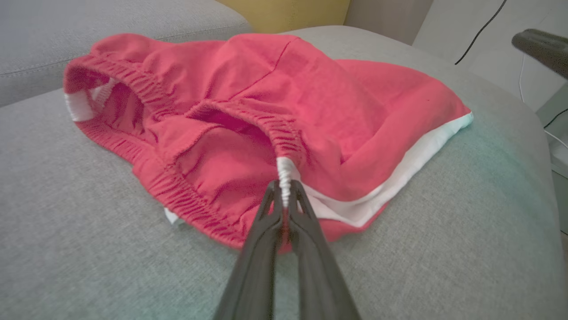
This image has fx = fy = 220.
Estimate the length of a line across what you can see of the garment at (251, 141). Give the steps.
True size ≈ 29.5 cm
Edges: (94, 141), (446, 141)
Size in the image = 446 − 94 = 352 px
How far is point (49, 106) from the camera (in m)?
0.18
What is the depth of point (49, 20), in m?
0.36
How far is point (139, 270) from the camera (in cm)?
10.3
